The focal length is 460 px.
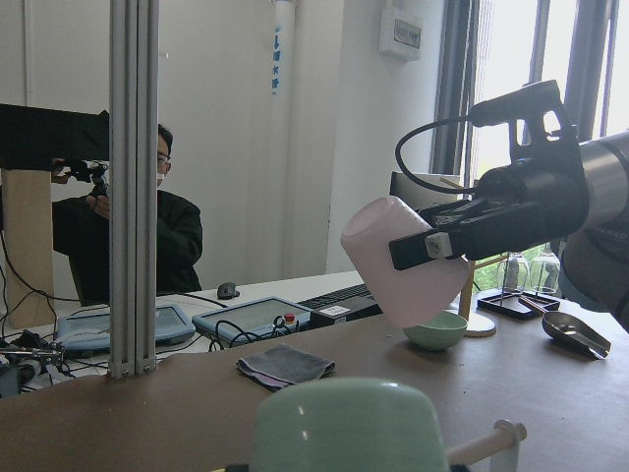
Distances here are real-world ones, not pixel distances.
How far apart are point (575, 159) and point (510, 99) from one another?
7.0 cm

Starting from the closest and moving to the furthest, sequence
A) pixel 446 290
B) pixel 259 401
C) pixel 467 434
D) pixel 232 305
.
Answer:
pixel 446 290 < pixel 467 434 < pixel 259 401 < pixel 232 305

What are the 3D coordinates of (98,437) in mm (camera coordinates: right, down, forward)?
(-264, 242, 557)

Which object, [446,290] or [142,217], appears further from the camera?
[142,217]

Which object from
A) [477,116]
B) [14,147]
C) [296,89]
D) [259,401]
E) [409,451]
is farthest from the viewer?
[296,89]

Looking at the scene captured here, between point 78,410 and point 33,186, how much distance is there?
715 mm

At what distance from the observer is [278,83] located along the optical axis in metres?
2.668

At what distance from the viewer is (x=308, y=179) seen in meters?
2.673

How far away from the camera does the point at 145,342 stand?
28.28 inches

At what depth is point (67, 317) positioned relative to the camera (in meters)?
1.158

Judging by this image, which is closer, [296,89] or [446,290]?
[446,290]

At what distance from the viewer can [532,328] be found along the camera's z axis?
42.26 inches

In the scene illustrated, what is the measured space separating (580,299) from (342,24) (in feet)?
7.649

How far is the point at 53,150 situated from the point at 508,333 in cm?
117.0

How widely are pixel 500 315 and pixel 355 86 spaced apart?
176.9 cm

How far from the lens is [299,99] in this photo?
267.1cm

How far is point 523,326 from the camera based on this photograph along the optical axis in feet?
3.562

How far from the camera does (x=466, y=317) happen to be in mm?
1059

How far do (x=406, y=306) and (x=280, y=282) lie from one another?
4.400 feet

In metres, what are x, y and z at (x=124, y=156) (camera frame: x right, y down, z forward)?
(-0.275, -0.118, 0.659)

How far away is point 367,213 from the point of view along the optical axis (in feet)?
1.267

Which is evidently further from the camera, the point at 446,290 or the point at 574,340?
the point at 574,340

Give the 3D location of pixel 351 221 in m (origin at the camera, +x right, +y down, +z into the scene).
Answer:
(0.032, -0.015, 0.399)
